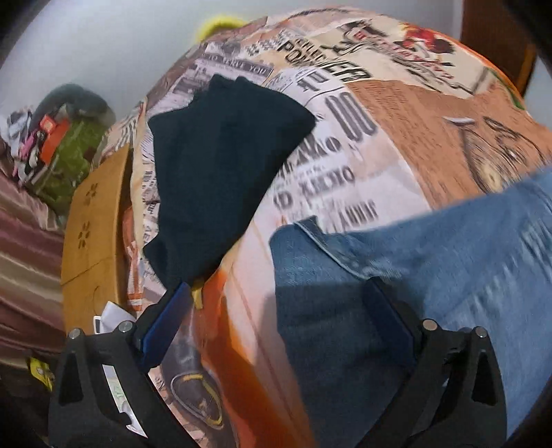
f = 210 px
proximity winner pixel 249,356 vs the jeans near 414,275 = the jeans near 414,275
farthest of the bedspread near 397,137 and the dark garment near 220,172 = the dark garment
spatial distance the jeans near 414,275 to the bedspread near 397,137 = 0.113 m
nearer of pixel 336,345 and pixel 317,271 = pixel 336,345
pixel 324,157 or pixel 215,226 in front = pixel 324,157
